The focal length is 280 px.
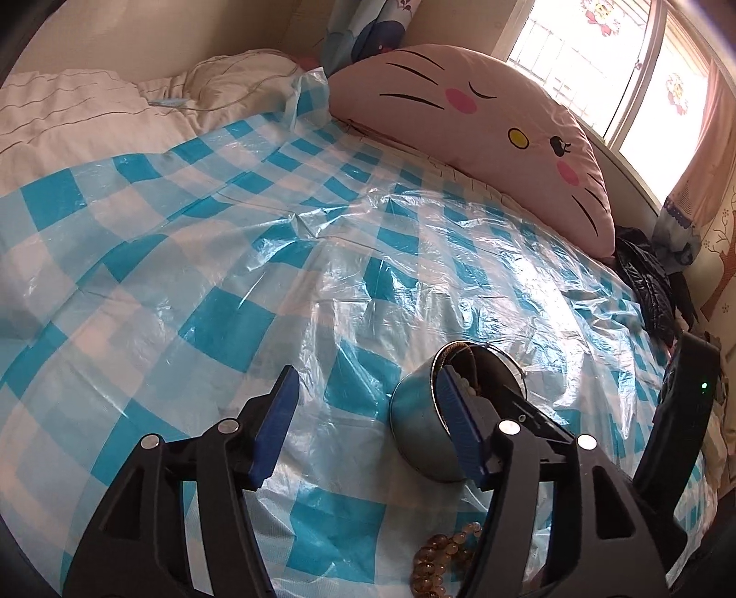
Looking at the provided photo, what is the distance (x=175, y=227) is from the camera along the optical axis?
192 millimetres

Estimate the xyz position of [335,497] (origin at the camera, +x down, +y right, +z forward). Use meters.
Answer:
(0.112, -0.017, 0.131)

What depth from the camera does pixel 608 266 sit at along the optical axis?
28.34 inches

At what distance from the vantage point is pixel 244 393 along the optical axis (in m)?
0.158

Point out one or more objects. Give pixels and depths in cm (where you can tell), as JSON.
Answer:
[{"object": "bowl", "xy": [413, 428], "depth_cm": 16.2}, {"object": "white quilt", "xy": [83, 119]}, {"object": "amber bead bracelet", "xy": [437, 566]}, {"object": "pink cat-face pillow", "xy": [483, 119], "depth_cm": 63.0}, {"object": "black bag", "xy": [653, 294]}]

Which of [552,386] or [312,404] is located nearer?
[312,404]

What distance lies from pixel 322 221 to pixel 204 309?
7.11 inches

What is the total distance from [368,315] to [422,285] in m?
0.082

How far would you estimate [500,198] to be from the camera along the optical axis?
0.701 meters

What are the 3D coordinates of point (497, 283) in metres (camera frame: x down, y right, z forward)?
(-0.024, 0.192, 0.381)

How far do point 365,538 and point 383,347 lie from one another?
144 millimetres

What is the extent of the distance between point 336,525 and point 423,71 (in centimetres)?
90.4

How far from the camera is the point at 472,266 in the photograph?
0.393m

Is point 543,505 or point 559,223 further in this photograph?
point 559,223

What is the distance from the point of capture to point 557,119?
606mm

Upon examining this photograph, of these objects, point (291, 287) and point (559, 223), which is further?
point (559, 223)

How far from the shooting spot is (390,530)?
0.416ft

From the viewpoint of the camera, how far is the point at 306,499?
0.122 metres
